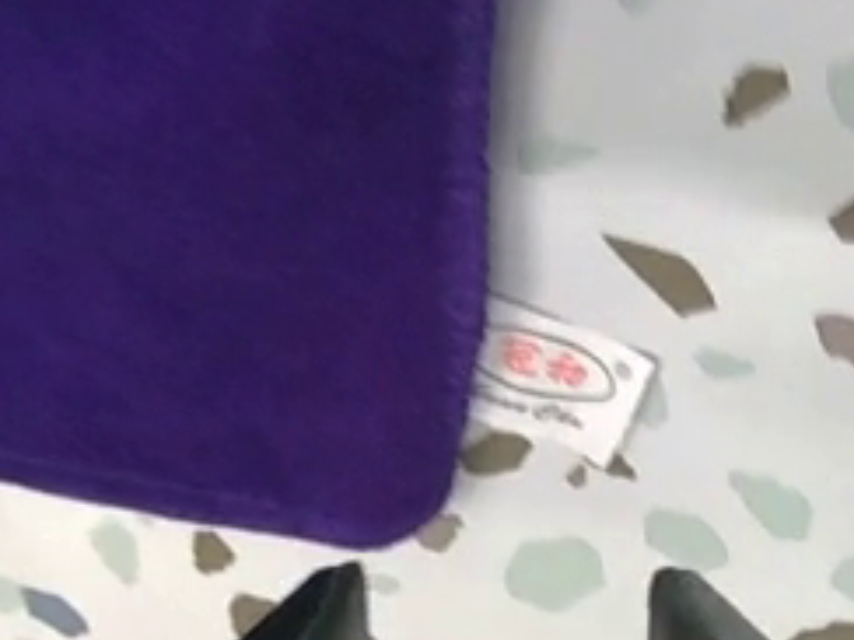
<question>How wide should I open the fingers to get around the white tag? Reply in plain English.</question>
<answer>0.026 meters</answer>
<question>Compute the depth of the white tag in camera coordinates. Reply in plain English.</question>
<answer>Roughly 0.217 meters.</answer>
